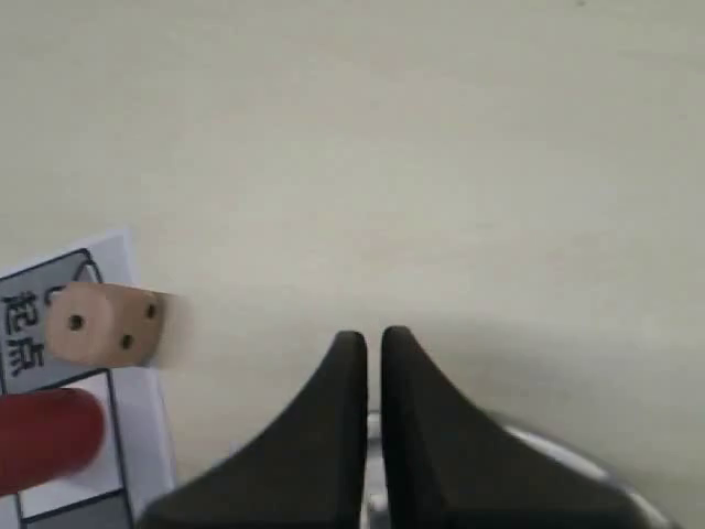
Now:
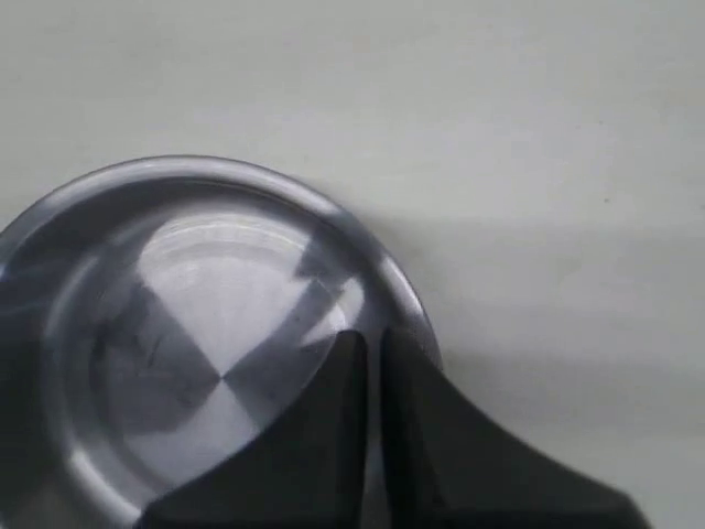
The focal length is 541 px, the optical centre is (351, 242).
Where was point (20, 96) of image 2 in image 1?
[245, 288]
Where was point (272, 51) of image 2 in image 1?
[535, 264]
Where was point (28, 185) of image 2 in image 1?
[238, 387]
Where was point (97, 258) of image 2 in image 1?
hidden
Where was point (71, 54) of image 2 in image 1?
[305, 248]
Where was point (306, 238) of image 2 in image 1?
hidden
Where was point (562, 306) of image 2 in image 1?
out of view
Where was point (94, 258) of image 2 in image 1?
hidden
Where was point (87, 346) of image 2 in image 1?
out of view
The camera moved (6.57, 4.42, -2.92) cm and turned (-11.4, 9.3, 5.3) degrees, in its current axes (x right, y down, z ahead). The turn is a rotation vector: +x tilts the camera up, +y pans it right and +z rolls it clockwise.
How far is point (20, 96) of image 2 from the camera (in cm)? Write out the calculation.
Match in image 1: (245, 288)
Lens distortion: small
Without the rotation = (245, 288) rotated by (11.4, -9.3, -5.3) degrees = (150, 194)
Shift in x = 150 − 20 = 130 px
Pixels from centre = 150 − 351 = -201 px
Depth = (focal length × move right − pixels from centre × move ahead) ÷ shift = (541 × 6.57 − (-201) × (-2.92)) ÷ 130 = (3554.37 − 586.92) ÷ 130 = 2967.45 ÷ 130 = 22.8 cm
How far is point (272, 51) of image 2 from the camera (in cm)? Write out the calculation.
Match in image 1: (535, 264)
Lens distortion: small
Without the rotation = (535, 264) rotated by (11.4, -9.3, -5.3) degrees = (439, 144)
Shift in x = 439 − 272 = 167 px
Pixels from centre = 439 − 351 = 88 px
Depth = (focal length × move right − pixels from centre × move ahead) ÷ shift = (541 × 6.57 − 88 × (-2.92)) ÷ 167 = (3554.37 − (-256.96)) ÷ 167 = 3811.33 ÷ 167 = 22.8 cm
